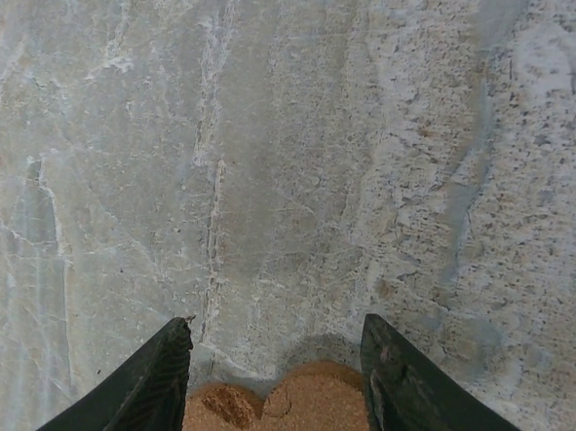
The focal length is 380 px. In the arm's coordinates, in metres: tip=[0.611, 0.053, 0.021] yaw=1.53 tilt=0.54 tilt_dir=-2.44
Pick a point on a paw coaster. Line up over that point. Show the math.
Paw coaster: at (284, 402)
Where the gripper would land: (289, 322)
Error right in the image ~ 0.000 m
Error up in the image ~ -0.021 m
Image right, in the arm's axes = (cos(yaw), sin(yaw)) = (cos(1.53), sin(1.53)) = (0.041, 0.999)
Image up, in the arm's axes = (-sin(yaw), cos(yaw)) = (-0.999, 0.041)
Move = error right * image right + error up * image up = 0.000 * (0.041, 0.999) + (-0.021) * (-0.999, 0.041) = (0.021, -0.001) m
Goal = tip + move = (0.611, 0.053) + (0.021, -0.001) = (0.632, 0.052) m
Distance to move = sqrt(0.021**2 + (-0.001)**2) = 0.021 m
Lined up to begin with (within 0.02 m)? 0.021 >= 0.02, so no
